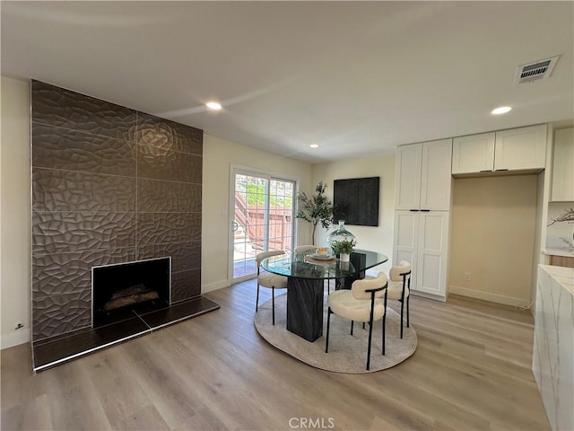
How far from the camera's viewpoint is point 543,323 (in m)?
1.74

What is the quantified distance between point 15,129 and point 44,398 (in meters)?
2.26

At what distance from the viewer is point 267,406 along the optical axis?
5.30 feet

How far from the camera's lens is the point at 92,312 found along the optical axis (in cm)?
253

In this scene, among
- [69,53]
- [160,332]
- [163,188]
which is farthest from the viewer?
[163,188]

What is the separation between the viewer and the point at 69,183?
2359 millimetres

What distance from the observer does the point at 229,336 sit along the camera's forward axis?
8.12 feet

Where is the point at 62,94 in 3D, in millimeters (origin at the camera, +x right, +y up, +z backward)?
(-2177, 1169, -2285)

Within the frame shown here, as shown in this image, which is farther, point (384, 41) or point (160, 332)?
point (160, 332)

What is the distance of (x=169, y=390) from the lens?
68.4 inches

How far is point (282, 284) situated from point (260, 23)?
7.80 feet

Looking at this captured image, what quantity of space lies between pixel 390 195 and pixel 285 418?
3.93m

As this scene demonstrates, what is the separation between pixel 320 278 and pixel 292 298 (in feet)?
1.98

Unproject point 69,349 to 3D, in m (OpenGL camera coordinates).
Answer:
(-1.97, -1.21, -2.13)

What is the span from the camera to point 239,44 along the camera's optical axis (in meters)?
1.59

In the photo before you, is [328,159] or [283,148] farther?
[328,159]

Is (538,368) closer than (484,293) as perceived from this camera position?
Yes

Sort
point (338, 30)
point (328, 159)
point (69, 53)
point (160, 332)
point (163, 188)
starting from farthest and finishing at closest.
1. point (328, 159)
2. point (163, 188)
3. point (160, 332)
4. point (69, 53)
5. point (338, 30)

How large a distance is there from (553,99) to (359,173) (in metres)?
2.86

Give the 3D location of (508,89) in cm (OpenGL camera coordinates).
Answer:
(192, 109, -204)

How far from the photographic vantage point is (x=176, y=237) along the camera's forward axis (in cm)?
323

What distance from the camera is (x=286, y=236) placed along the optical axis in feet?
17.2

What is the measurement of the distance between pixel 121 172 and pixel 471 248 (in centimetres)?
499
